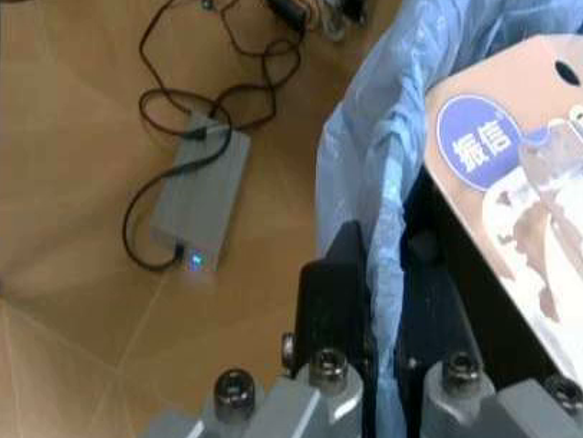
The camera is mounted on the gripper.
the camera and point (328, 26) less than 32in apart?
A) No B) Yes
A
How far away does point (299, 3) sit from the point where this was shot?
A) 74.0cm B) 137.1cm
B
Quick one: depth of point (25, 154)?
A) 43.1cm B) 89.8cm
B
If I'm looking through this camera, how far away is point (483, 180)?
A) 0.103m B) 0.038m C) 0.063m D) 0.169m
A
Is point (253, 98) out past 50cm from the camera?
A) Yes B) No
A
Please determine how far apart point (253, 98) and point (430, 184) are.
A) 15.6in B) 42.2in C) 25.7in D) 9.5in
B
